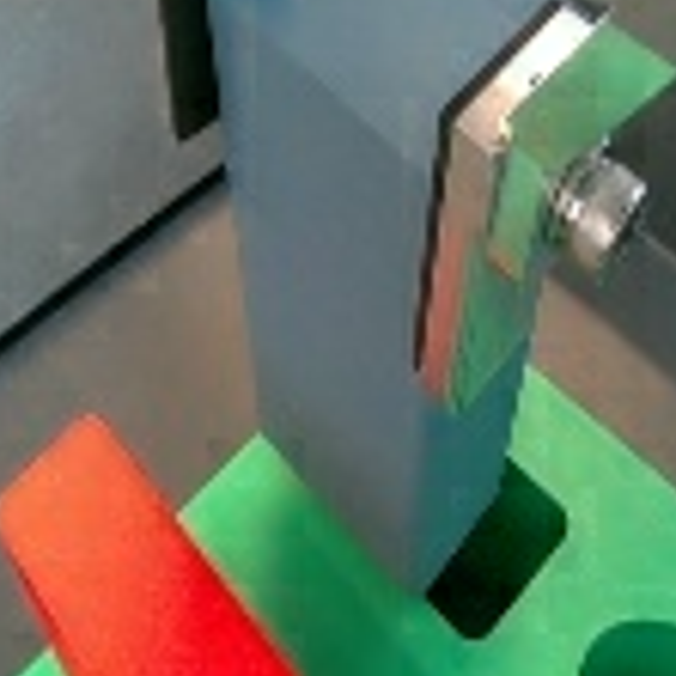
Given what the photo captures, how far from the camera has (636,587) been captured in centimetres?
20.9

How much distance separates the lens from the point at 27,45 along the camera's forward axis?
1.111 feet

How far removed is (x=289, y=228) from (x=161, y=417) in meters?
0.165

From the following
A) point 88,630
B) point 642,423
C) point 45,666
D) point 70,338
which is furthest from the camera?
point 70,338

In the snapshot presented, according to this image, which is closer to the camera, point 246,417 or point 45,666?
point 45,666

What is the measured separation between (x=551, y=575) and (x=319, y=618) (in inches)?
2.04

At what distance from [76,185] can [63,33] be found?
1.68 inches

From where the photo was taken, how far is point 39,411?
31.4 cm

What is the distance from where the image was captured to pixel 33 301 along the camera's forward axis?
0.330 m

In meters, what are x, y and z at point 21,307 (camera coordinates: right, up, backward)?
(-0.111, 0.008, -0.328)

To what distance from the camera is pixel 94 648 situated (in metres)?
0.154

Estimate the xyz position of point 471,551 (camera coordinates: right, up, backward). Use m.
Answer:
(0.036, -0.044, -0.260)

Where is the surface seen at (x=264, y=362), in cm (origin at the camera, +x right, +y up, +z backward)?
(-1.5, -0.4, -18.8)

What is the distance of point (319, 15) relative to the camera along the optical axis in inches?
5.21

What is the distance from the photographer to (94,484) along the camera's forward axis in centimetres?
17.1

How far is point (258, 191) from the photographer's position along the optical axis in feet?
0.512

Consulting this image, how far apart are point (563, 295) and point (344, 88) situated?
0.685 feet

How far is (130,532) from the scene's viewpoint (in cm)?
16.5

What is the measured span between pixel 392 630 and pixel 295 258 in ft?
0.259

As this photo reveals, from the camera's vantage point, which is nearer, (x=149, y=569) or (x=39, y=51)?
(x=149, y=569)

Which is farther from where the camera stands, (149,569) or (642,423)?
(642,423)

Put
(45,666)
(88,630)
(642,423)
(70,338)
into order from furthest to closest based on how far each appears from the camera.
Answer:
(70,338) > (642,423) > (45,666) > (88,630)

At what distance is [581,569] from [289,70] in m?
0.120
